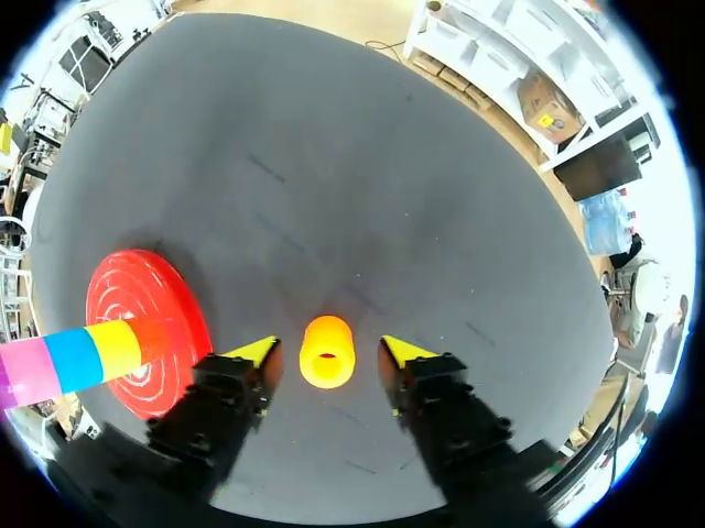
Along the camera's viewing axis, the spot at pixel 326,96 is 16.9 cm out.
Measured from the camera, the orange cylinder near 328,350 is 11.1 cm away.
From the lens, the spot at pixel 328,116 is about 16.8 cm away.
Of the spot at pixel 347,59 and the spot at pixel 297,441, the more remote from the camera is the spot at pixel 347,59.
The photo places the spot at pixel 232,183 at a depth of 16.3 cm.
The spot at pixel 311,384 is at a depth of 15.4 cm.
